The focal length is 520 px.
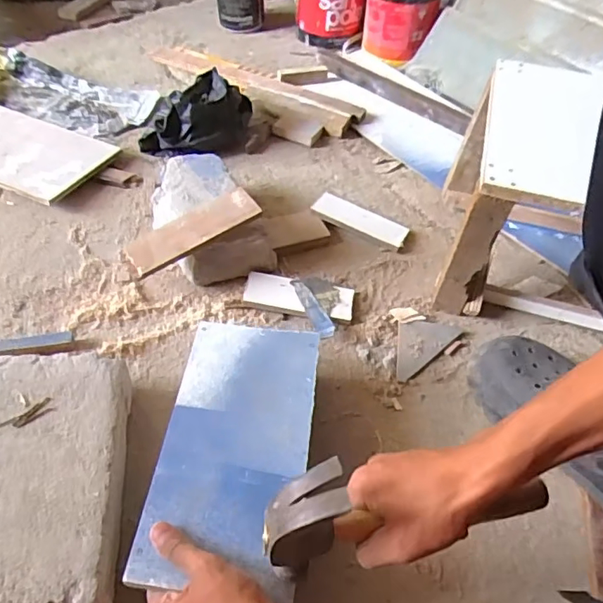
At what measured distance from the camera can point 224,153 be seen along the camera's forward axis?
3.011ft

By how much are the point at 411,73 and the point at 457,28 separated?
114 mm

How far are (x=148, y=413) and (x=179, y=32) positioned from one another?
0.947 metres

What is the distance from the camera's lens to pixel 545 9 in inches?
39.98

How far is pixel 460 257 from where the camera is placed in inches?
25.52

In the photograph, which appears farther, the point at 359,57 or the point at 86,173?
the point at 359,57

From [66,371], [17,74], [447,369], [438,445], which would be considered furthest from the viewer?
[17,74]

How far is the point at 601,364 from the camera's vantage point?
327 millimetres

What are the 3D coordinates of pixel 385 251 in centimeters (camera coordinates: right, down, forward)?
(12.3, -7.3, 78.7)

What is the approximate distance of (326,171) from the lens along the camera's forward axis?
911 mm

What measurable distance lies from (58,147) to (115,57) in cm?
35.3

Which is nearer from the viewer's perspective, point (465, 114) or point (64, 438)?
point (64, 438)

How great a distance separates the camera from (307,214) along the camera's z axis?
811 mm

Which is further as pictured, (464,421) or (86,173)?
(86,173)

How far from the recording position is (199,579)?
1.245ft

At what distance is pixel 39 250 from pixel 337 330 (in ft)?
1.415

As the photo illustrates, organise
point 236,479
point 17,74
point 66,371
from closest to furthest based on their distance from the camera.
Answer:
point 236,479 → point 66,371 → point 17,74

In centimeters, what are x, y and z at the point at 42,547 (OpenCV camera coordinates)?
(-21.3, 20.2, 41.4)

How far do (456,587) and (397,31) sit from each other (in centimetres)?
103.5

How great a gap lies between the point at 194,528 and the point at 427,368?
35.1 centimetres

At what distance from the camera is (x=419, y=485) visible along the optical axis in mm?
354

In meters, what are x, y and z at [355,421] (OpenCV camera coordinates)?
(0.063, 0.139, 0.606)

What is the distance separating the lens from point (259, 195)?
0.857 m
